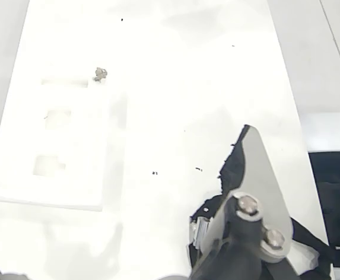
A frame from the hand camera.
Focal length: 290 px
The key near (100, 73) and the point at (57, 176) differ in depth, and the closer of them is the point at (57, 176).
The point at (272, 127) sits 61.6 cm from the camera.
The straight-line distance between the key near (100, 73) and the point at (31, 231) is 32.0 cm.
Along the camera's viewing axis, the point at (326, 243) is 55.2 cm out.
